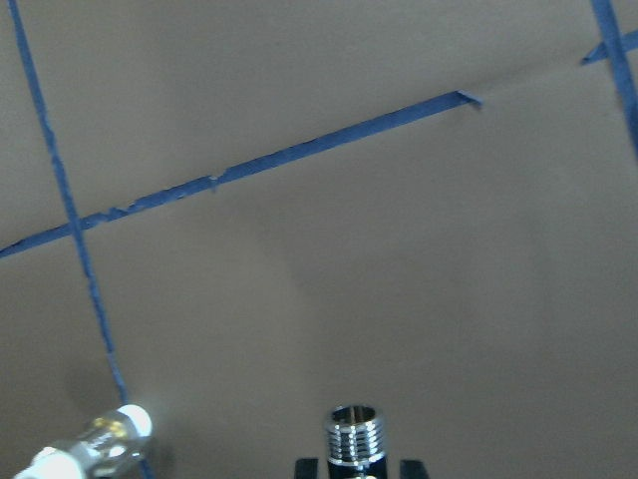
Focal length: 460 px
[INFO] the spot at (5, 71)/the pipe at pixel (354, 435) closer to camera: The pipe at pixel (354, 435).
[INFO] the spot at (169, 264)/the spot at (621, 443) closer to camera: The spot at (621, 443).
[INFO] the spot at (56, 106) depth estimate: 0.366 metres.
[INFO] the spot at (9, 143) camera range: 0.379 metres.
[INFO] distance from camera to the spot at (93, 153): 0.360 metres.
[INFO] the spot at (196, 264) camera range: 0.344 metres.
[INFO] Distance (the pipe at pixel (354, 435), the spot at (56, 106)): 0.344 metres.
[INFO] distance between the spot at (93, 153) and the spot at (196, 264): 0.122 metres.
